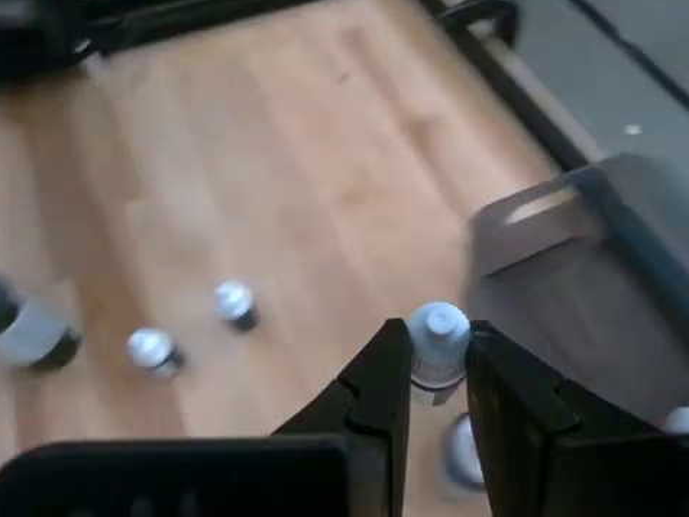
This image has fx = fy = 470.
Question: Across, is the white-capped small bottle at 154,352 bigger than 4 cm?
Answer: No.

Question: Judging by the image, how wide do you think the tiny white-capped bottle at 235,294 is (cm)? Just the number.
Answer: 2.1

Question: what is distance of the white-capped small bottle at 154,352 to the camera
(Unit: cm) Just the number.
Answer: 25.8

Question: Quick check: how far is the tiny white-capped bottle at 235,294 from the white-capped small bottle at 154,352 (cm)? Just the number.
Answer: 5.3

